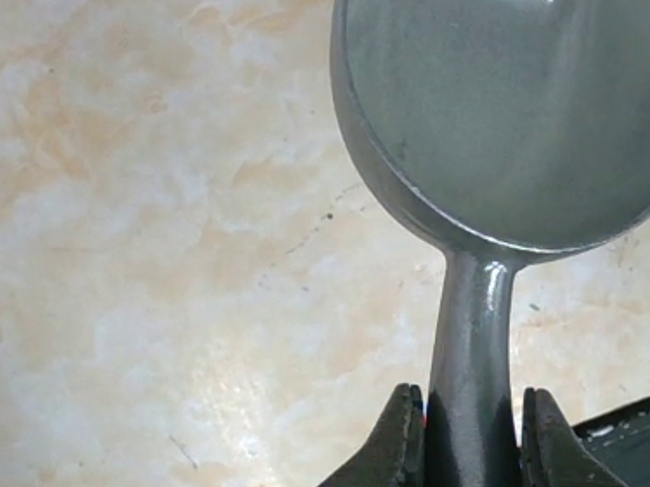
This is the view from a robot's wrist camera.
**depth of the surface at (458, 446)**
12.5 centimeters

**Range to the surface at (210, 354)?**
36.8 centimeters

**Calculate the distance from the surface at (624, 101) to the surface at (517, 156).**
2.9 centimeters

